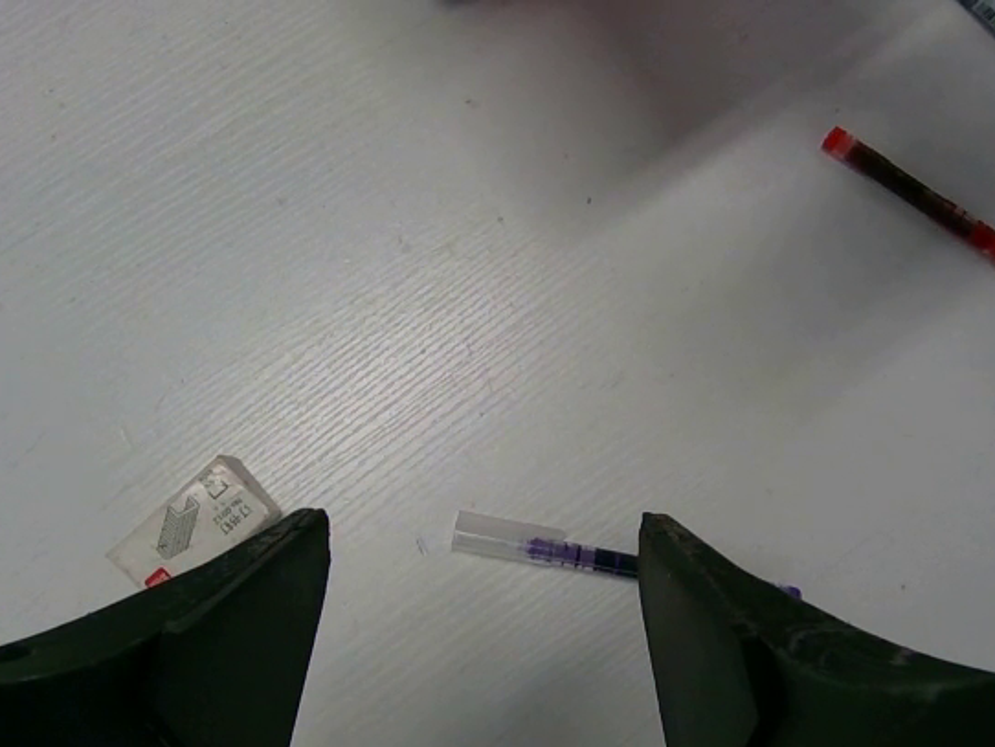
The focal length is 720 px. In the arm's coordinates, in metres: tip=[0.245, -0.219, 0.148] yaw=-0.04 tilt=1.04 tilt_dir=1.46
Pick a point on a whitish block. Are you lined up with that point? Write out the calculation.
Whitish block: at (195, 522)
Where the gripper would land if lowered vertically: (454, 543)
Gap right in the image ≈ -0.094 m
Gap up in the image ≈ 0.007 m
Image right, in the arm's axes = (cos(yaw), sin(yaw)) = (cos(-0.04), sin(-0.04)) = (0.999, -0.040)
Image up, in the arm's axes = (-sin(yaw), cos(yaw)) = (0.040, 0.999)
Move = gap right × image right + gap up × image up = -0.094 × (0.999, -0.040) + 0.007 × (0.040, 0.999) = (-0.094, 0.011) m
New position = tip + move = (0.245, -0.219) + (-0.094, 0.011) = (0.151, -0.208) m
Distance to move = √((-0.094)² + 0.011²) = 0.095 m
Lined up (within 0.02 m)? 0.095 ≥ 0.02, so no
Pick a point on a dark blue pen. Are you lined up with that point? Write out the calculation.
Dark blue pen: at (547, 547)
Where the gripper would land if lowered vertically: (454, 543)
Gap right in the image ≈ 0.037 m
Gap up in the image ≈ -0.002 m
Image right, in the arm's axes = (cos(yaw), sin(yaw)) = (cos(-0.04), sin(-0.04)) = (0.999, -0.040)
Image up, in the arm's axes = (-sin(yaw), cos(yaw)) = (0.040, 0.999)
Move = gap right × image right + gap up × image up = 0.037 × (0.999, -0.040) + (-0.002) × (0.040, 0.999) = (0.037, -0.003) m
New position = tip + move = (0.245, -0.219) + (0.037, -0.003) = (0.282, -0.222) m
Distance to move = √(0.037² + (-0.003)²) = 0.037 m
Lined up (within 0.02 m)? 0.037 ≥ 0.02, so no
